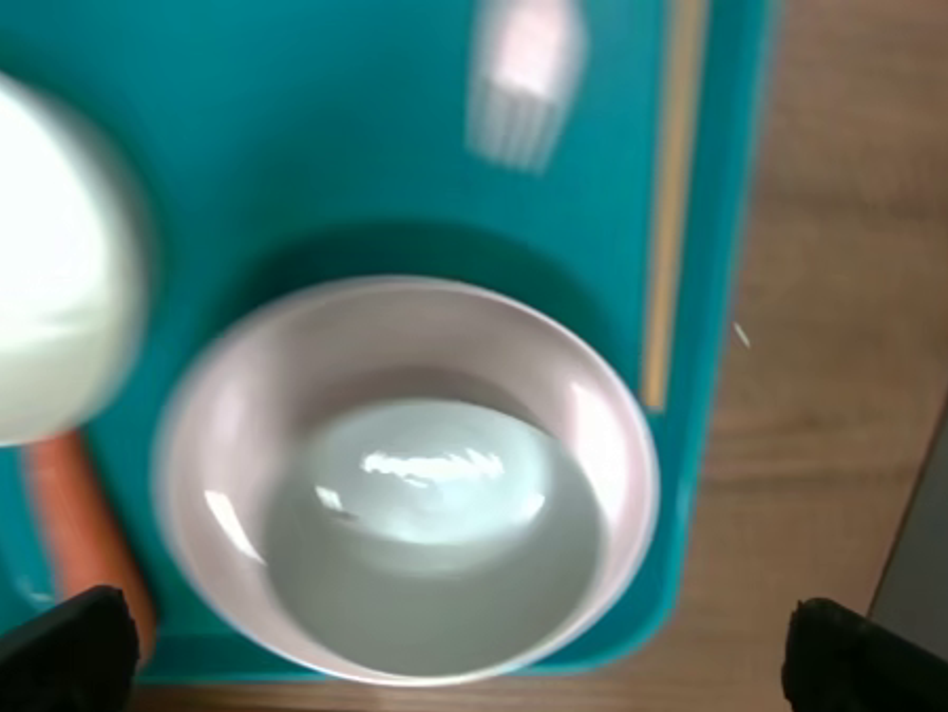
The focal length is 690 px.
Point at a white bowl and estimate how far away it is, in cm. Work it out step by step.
Pixel: (372, 341)
Endpoints: (157, 481), (657, 481)
Span in pixels = 657 − 157 = 500 px
True span ≈ 18.6 cm
Distance from the camera = focal length × true span / span in pixels = 690 × 18.6 / 500 = 25.7 cm
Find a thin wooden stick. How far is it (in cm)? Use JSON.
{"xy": [683, 55], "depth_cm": 20.8}
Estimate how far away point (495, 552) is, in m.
0.293
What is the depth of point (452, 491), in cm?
28.0
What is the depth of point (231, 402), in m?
0.252
